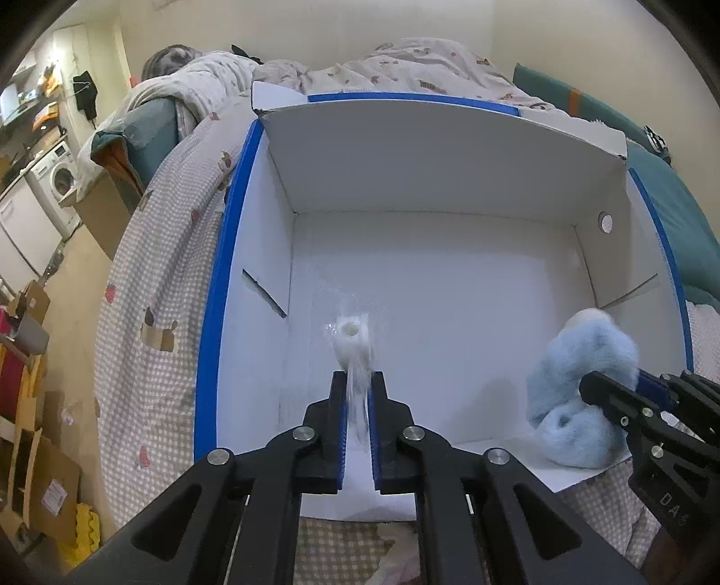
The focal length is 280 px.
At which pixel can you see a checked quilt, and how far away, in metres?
(153, 288), 0.256 metres

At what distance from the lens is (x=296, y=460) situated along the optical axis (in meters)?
0.07

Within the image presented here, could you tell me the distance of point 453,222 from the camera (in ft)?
0.84

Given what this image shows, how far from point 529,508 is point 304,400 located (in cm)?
18.7

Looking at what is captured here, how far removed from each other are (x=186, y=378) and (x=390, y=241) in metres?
0.23

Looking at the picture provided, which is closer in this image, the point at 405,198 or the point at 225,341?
the point at 225,341

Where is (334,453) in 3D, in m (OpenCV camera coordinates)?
(-0.006, 0.042, 0.071)

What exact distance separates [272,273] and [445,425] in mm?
176

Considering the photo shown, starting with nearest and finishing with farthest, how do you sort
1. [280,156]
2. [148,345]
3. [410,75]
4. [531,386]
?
[531,386]
[280,156]
[148,345]
[410,75]

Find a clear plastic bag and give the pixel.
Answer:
[353,344]

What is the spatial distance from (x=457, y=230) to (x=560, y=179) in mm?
123

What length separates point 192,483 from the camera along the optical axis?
0.05m

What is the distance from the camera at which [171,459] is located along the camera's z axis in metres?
0.17

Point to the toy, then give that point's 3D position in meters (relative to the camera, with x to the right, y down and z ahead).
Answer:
(559, 375), at (0.115, 0.040, 0.124)

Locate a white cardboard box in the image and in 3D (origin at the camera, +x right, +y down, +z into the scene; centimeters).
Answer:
[432,149], at (5.9, -12.2, 18.6)

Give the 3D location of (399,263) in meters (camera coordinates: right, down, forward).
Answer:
(0.038, -0.039, 0.244)

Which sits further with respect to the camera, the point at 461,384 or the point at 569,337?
the point at 461,384

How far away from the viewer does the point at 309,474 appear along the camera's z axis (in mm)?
64

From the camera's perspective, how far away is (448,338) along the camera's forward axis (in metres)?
0.22

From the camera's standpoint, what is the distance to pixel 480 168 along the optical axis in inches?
7.84

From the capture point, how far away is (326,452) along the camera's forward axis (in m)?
0.07
